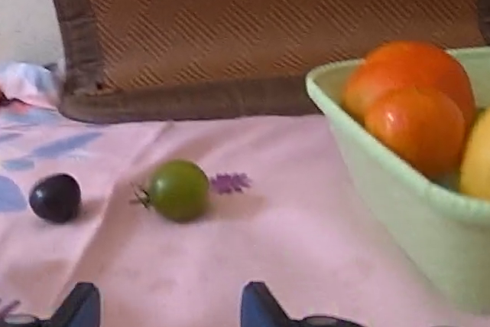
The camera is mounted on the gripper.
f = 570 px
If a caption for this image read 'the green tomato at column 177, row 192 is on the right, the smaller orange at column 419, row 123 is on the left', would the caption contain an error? yes
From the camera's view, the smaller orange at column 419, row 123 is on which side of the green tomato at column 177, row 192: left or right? right
